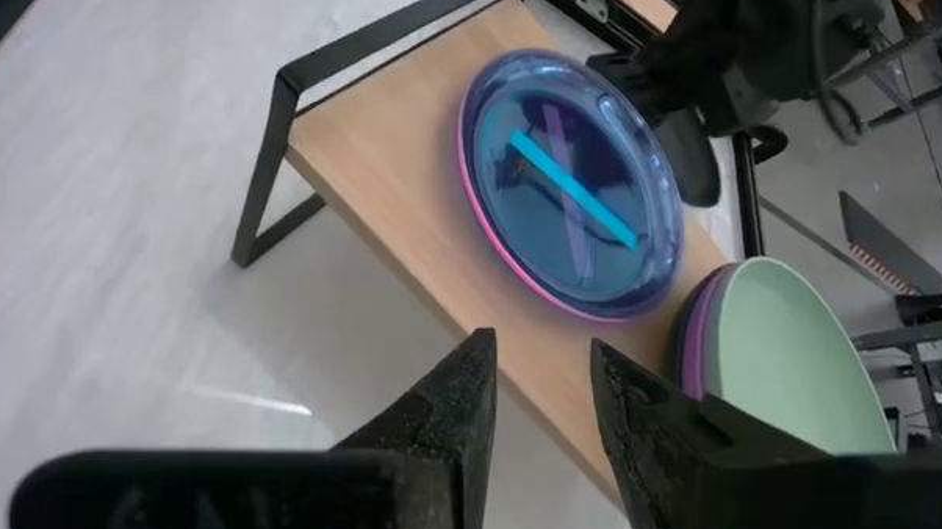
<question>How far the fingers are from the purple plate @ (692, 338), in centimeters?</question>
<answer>16.4 cm</answer>
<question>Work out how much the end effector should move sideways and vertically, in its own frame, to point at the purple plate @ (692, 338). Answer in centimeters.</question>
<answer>right: 8.8 cm, down: 6.7 cm</answer>
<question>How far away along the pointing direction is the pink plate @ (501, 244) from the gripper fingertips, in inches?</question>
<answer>4.5 in</answer>
